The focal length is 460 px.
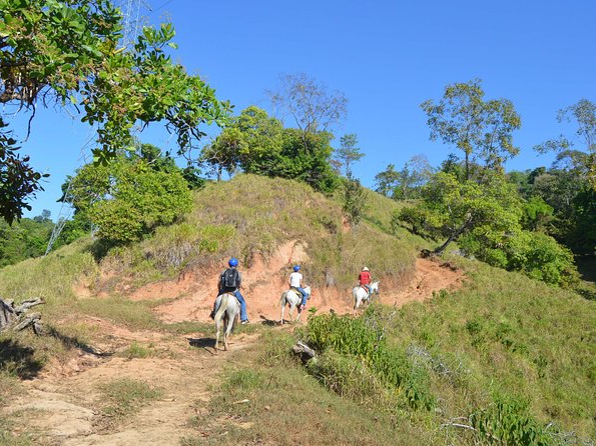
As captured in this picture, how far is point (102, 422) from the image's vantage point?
19.9 ft

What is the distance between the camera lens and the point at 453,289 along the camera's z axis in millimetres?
22488

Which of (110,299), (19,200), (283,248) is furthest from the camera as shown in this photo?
(283,248)

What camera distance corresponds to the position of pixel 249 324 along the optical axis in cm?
1438

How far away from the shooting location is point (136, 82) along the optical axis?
597 centimetres

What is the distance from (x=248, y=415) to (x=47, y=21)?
5.46 m

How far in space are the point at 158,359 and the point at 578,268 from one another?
143 feet

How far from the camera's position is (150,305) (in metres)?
16.5

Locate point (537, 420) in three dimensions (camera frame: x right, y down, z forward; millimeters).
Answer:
(5063, 4188, 9988)

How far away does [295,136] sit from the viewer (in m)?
35.0

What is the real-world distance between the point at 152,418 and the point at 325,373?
3153 millimetres

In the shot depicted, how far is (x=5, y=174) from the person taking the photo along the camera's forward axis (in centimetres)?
727

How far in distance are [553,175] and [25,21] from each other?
212 feet

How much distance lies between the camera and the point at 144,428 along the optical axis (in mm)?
5877

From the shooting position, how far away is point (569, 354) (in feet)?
54.7

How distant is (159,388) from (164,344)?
3537mm

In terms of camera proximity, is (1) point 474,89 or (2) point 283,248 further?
(1) point 474,89

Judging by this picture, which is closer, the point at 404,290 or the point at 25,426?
the point at 25,426

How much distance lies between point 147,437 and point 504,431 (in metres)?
5.51

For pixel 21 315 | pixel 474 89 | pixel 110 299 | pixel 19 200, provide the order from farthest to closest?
1. pixel 474 89
2. pixel 110 299
3. pixel 21 315
4. pixel 19 200

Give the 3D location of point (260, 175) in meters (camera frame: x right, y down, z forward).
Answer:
(-2.36, -3.02, 29.36)

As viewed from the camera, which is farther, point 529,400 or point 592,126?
point 592,126

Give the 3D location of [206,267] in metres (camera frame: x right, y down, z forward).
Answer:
(-3.65, 1.78, 18.44)
